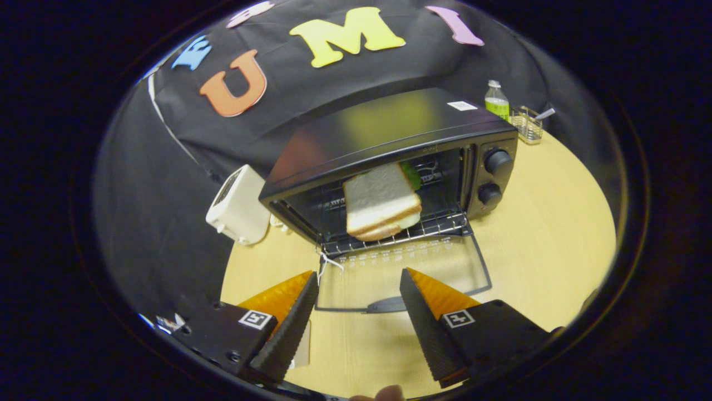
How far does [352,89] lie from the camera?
495 mm

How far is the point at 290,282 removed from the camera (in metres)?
0.122

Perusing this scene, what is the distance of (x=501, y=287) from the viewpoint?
19.1 centimetres

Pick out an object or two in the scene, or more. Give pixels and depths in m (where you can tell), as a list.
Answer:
- sandwich [382, 203]: 0.225 m
- worktop [545, 223]
- glass door [372, 276]
- toaster oven [389, 139]: 0.193 m

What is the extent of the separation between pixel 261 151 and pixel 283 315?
0.779 meters

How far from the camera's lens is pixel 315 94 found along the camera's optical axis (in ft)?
1.648

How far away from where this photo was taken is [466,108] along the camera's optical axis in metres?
0.188

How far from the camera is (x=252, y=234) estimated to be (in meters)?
0.431

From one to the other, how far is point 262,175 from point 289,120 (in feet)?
1.105

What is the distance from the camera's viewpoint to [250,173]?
1.418 feet

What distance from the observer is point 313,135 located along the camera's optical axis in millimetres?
288

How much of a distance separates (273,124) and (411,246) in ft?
2.209

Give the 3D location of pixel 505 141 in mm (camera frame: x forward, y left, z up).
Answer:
(151, -173, 91)

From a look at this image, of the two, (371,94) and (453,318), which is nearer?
(453,318)

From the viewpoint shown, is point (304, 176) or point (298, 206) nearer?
point (304, 176)

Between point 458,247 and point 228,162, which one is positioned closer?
point 458,247

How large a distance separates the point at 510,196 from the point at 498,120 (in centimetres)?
20.3

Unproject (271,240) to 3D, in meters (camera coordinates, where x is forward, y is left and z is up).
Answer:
(0.453, 0.246, -0.102)
